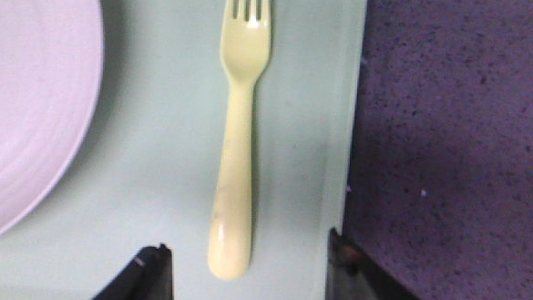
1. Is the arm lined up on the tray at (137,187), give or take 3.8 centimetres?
No
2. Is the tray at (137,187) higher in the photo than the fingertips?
Yes
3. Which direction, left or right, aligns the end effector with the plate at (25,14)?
left
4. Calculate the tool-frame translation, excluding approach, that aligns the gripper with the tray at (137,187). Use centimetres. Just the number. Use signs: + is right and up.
(-5.7, -2.9)
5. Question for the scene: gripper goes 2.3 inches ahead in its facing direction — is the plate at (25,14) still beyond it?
Yes
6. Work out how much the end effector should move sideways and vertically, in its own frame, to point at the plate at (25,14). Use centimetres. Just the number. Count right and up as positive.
(-11.4, 5.6)
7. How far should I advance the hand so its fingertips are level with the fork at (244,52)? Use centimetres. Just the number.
13.6
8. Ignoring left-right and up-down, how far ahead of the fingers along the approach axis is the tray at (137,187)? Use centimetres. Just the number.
11.7
